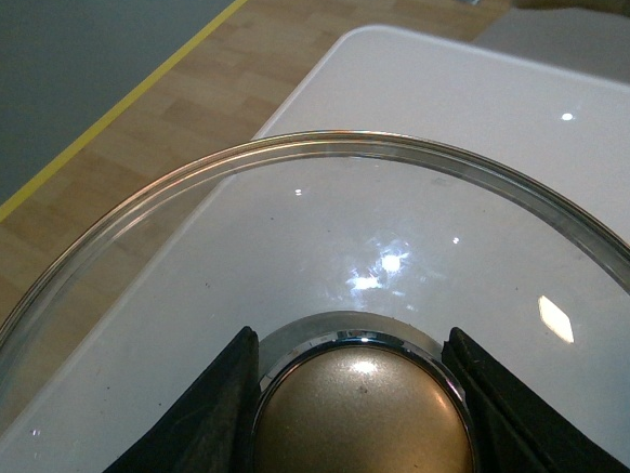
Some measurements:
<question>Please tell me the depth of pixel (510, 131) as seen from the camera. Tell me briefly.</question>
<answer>Close to 428 millimetres.</answer>
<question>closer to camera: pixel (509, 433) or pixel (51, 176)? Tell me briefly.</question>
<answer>Closer: pixel (509, 433)</answer>
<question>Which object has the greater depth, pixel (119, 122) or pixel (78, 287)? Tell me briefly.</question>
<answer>pixel (119, 122)</answer>
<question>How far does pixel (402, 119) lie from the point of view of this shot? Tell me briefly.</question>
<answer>Looks like 445 millimetres.</answer>
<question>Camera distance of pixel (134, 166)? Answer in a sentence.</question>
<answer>The camera is 1484 millimetres from pixel (134, 166).</answer>
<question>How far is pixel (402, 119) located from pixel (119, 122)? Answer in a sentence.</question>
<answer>They're about 1457 millimetres apart.</answer>
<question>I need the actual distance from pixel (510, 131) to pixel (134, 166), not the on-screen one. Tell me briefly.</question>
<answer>Around 1340 millimetres, point to point.</answer>
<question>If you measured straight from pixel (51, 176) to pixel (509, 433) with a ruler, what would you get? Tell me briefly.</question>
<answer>Best guess: 1659 millimetres.</answer>
